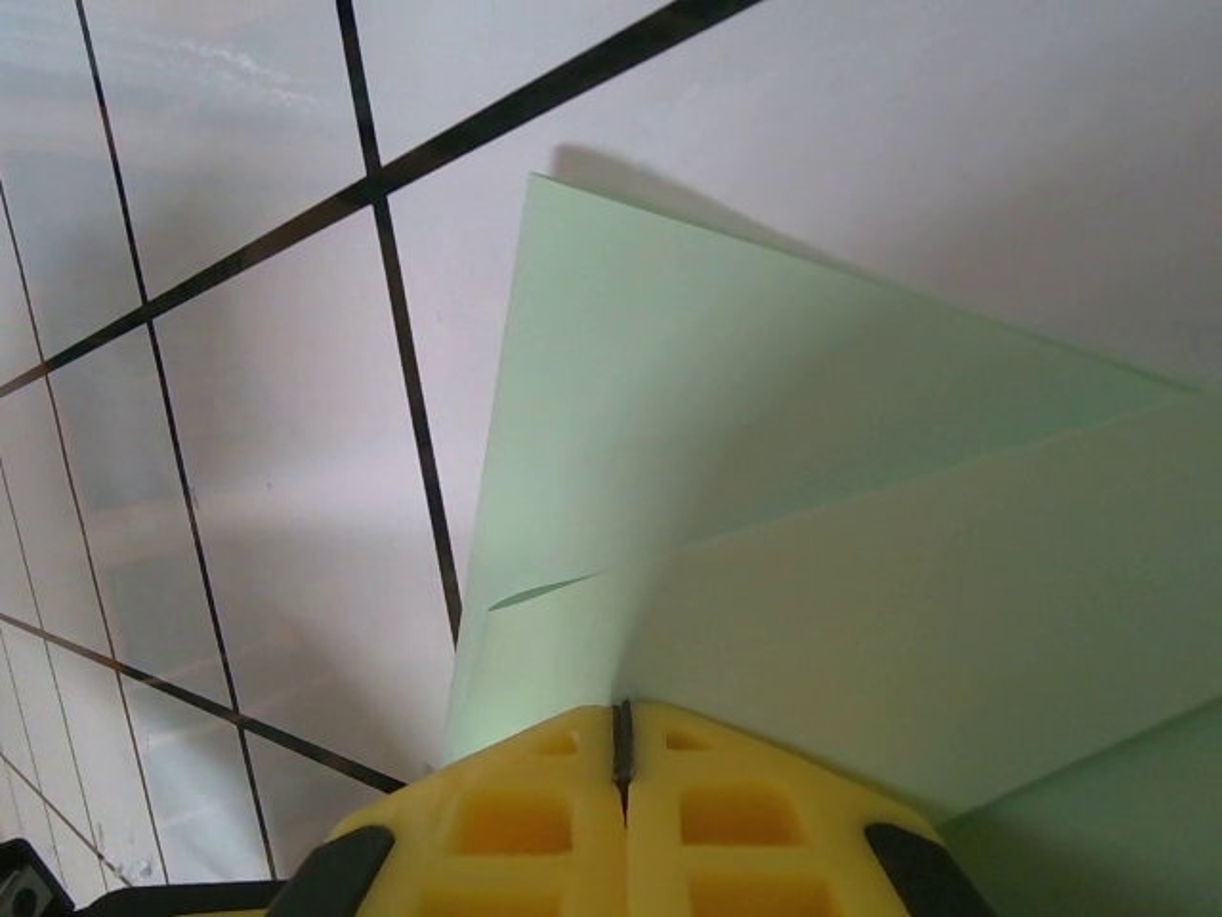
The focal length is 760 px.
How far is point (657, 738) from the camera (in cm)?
7.9
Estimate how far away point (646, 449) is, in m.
0.09
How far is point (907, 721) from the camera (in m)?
0.07
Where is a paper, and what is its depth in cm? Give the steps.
Position in the image: (711, 392)
Edge pixels: (824, 756), (891, 287)
Apparent size = sqrt((891 - 824)**2 + (756 - 287)**2) = 474 px
Real size ~ 4.7 cm
Depth = focal length * real size / apparent size = 760 * 4.7 / 474 = 7.5 cm
